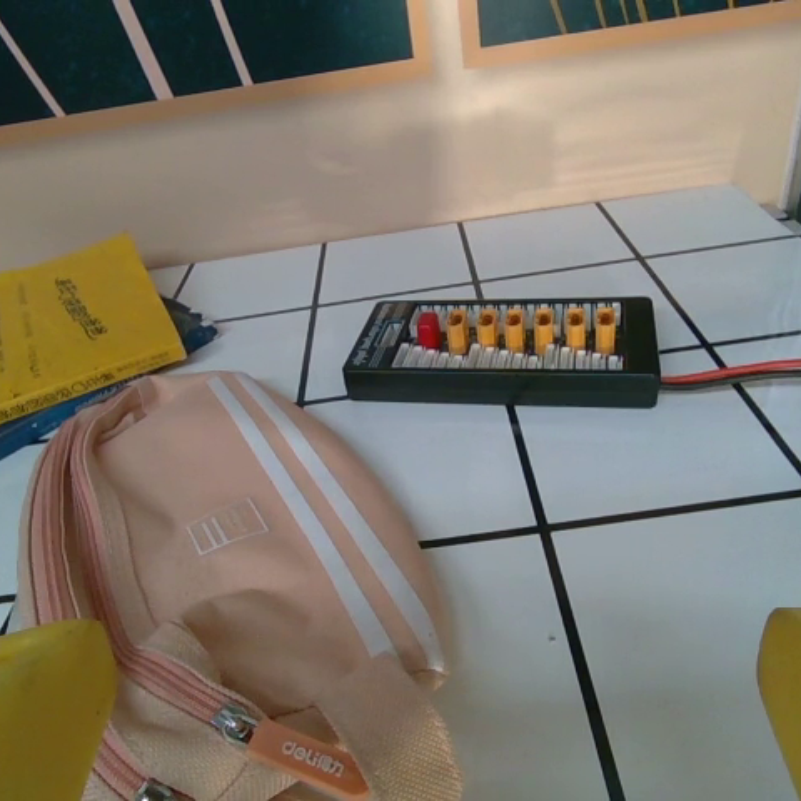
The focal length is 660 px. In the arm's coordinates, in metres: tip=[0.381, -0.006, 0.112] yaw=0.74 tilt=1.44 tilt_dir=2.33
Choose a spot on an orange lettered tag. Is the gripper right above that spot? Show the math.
Orange lettered tag: pixel (306, 760)
Going straight down, the gripper lands: below the picture
Error right in the picture ≈ -0.039 m
Error up in the picture ≈ 0.024 m
Picture right, in the arm's axes = (cos(yaw), sin(yaw)) = (cos(0.74), sin(0.74)) = (0.738, 0.674)
Picture up, in the arm's axes = (-sin(yaw), cos(yaw)) = (-0.674, 0.738)
Move = error right * picture right + error up * picture up = -0.039 * (0.738, 0.674) + 0.024 * (-0.674, 0.738) = (-0.045, -0.009) m
Target = tip + move = (0.381, -0.006) + (-0.045, -0.009) = (0.336, -0.015) m
Distance to move = sqrt((-0.045)^2 + (-0.009)^2) = 0.046 m
Lined up (within 0.02 m)? 0.046 >= 0.02, so no
